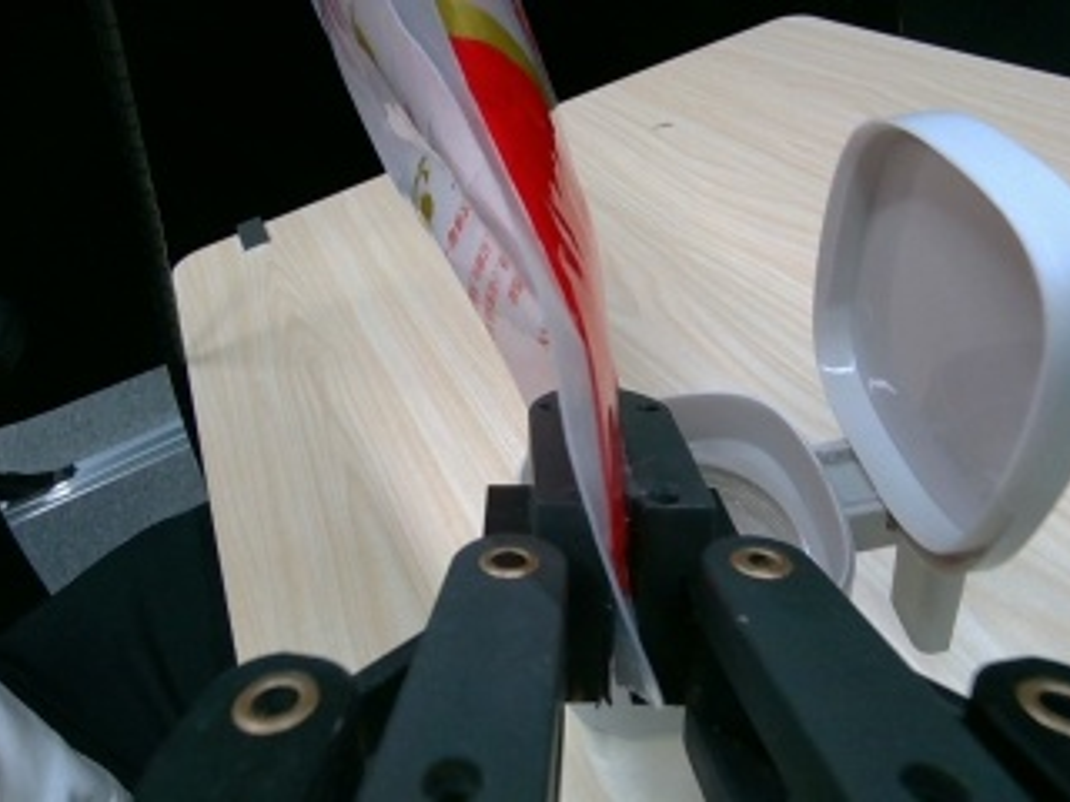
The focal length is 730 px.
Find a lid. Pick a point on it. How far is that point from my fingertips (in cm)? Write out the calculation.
Where the fingertips would meet: at (588, 442), depth: about 11.2 cm
Lid: at (971, 285), depth: about 13.2 cm
Forward = object depth - fingertip depth = 13.2 - 11.2 = 2.0 cm
Right of the fingertips: about 7.2 cm
Down from the fingertips: about -2.7 cm
Total distance = sqrt(forward^2 + right^2 + down^2) = sqrt(2.0^2 + 7.2^2 + (-2.7)^2) = 7.9 cm
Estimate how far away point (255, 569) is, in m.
0.319
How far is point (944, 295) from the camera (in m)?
0.142
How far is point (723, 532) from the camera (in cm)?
8.5
